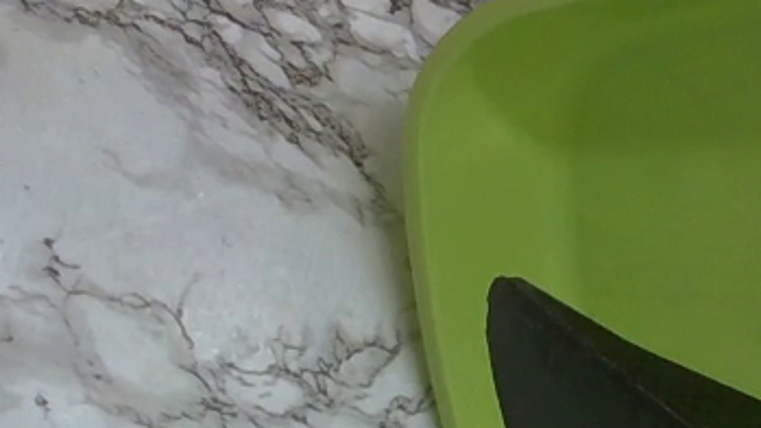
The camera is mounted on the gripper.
To line up with the green tray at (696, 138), the gripper must shift right.
From where the picture was taken, the green tray is about 0.297m away.
